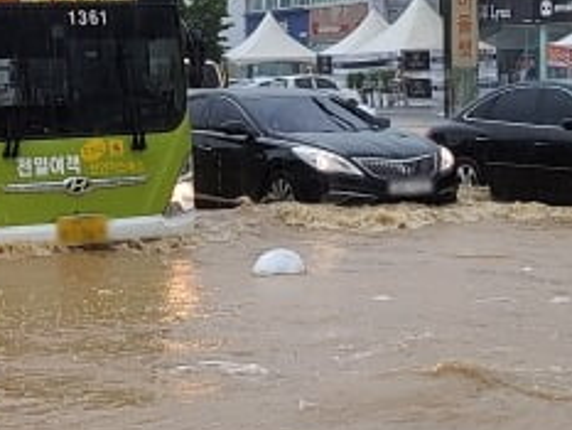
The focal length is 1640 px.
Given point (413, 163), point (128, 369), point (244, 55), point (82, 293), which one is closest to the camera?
point (128, 369)

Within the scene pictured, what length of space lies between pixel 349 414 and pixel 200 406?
73cm

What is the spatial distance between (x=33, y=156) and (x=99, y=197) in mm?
698

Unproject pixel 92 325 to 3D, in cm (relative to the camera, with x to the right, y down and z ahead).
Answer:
(-120, 68, 1009)

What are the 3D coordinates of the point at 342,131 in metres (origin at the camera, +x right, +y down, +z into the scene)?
(0.57, -0.85, 16.77)

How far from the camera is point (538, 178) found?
16.9m

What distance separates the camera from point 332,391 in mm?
7991

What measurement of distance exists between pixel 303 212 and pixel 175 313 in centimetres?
492

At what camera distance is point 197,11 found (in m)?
62.9

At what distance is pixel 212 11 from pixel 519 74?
12071mm

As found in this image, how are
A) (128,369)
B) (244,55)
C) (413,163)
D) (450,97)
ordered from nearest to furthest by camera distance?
(128,369) < (413,163) < (450,97) < (244,55)

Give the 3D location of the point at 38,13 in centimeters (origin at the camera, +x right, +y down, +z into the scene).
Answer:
(-194, -157, 1269)

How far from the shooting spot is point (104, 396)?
8.02 meters

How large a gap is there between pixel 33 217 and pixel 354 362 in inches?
184

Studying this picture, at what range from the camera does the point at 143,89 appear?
519 inches

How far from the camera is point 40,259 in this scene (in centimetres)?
1262

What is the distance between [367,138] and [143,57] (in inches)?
148

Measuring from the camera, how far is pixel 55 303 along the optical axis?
1091 centimetres

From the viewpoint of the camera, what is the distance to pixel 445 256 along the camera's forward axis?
1335 centimetres

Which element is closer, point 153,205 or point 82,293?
point 82,293

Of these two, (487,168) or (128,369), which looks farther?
(487,168)

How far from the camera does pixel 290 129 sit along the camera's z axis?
54.5ft

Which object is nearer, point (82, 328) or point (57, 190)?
point (82, 328)
